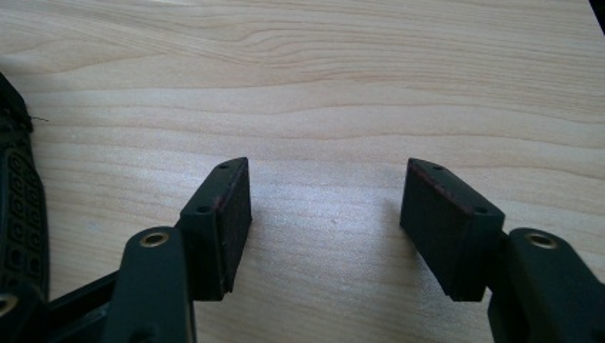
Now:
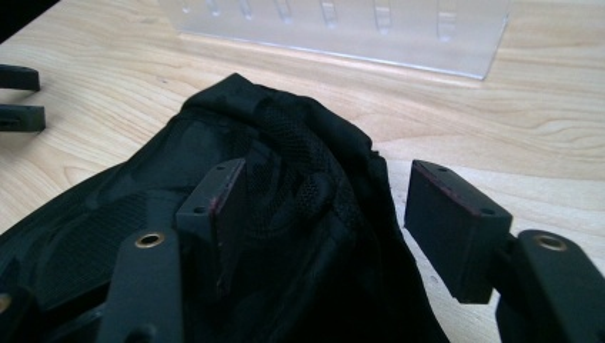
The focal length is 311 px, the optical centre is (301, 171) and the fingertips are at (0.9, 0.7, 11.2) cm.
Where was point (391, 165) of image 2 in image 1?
[71, 96]
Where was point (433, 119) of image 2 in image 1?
[134, 40]
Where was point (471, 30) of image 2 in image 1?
out of view
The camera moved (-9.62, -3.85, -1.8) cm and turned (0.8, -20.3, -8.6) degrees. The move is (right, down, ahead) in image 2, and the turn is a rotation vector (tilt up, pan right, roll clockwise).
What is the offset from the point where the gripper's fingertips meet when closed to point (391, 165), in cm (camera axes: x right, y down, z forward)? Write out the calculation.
In image 1: (71, 96)
Lens distortion: small
Corrected for the turn = (71, 96) rotated by (-0.8, 20.3, 8.6) degrees = (221, 91)
Parallax in x = 221 - 391 = -170 px
Pixels from centre = 221 - 301 = -80 px
Depth = (focal length * move right - pixels from centre * move ahead) / parallax = (311 * (-9.62) - (-80) * (-1.8)) / (-170) = (-2991.82 - 144) / (-170) = -3135.82 / (-170) = 18.4 cm
Right of the camera = (x - centre x) * depth / focal length = (391 - 301) * 18.4 / 311 = 5.3 cm
Down from the camera = (y - centre y) * depth / focal length = (165 - 171) * 18.4 / 311 = -0.4 cm
Offset = (right, down, depth) - fingertips = (5.3, -0.4, 18.4) - (0.9, 0.7, 11.2) = (4.4, -1.1, 7.2) cm
Would closing now pinch that exact spot? no
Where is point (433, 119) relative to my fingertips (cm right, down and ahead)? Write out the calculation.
In image 1: (134, 40)
Lens distortion: small
Corrected for the turn = (134, 40) rotated by (-0.8, 20.3, 8.6) degrees = (276, 45)
Parallax in x = 276 - 433 = -157 px
Pixels from centre = 276 - 301 = -25 px
Depth = (focal length * move right - pixels from centre * move ahead) / parallax = (311 * (-9.62) - (-25) * (-1.8)) / (-157) = (-2991.82 - 45) / (-157) = -3036.82 / (-157) = 19.3 cm
Right of the camera = (x - centre x) * depth / focal length = (433 - 301) * 19.3 / 311 = 8.2 cm
Down from the camera = (y - centre y) * depth / focal length = (119 - 171) * 19.3 / 311 = -3.2 cm
Offset = (right, down, depth) - fingertips = (8.2, -3.2, 19.3) - (0.9, 0.7, 11.2) = (7.3, -3.9, 8.1) cm
Would closing now pinch that exact spot? no
